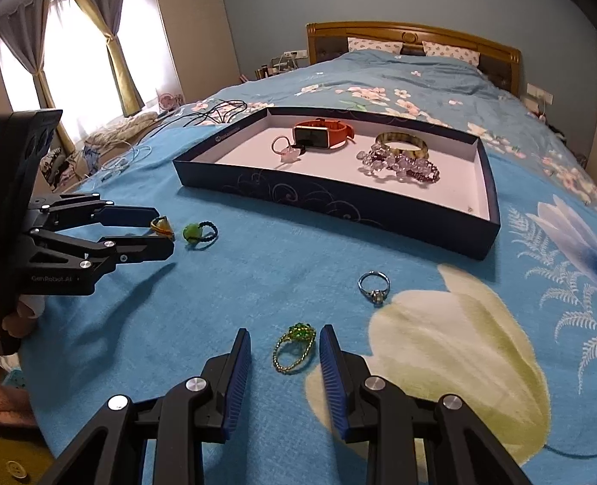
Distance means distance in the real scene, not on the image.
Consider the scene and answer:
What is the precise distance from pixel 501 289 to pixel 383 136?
0.225 meters

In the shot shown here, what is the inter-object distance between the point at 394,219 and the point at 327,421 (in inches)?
5.13

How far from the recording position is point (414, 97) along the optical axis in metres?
0.767

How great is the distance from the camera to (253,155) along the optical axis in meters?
0.298

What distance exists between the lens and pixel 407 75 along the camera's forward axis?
116.0 cm

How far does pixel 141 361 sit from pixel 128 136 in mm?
2266

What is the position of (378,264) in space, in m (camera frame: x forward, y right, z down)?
(0.159, 0.050, 0.013)

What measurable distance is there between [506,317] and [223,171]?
242 millimetres

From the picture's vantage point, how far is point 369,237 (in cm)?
17.7

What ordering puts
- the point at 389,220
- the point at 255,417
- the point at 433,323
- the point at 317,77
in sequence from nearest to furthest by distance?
1. the point at 255,417
2. the point at 433,323
3. the point at 389,220
4. the point at 317,77

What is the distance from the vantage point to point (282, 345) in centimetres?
12.6

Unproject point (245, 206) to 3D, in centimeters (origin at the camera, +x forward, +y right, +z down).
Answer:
(22.2, -4.5, -3.2)

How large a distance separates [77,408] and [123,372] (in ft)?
0.157

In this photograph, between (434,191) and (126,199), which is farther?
(126,199)

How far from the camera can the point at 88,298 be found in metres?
0.162

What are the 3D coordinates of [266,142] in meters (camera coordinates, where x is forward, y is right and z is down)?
(0.327, -0.041, -0.132)

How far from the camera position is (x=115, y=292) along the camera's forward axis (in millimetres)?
164

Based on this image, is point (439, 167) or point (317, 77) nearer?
point (439, 167)

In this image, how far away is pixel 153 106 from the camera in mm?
2144

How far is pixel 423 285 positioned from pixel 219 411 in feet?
0.421

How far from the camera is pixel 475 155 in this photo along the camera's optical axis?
0.249m

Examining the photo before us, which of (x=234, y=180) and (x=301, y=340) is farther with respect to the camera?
(x=234, y=180)

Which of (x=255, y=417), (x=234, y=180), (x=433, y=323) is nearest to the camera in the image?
(x=255, y=417)
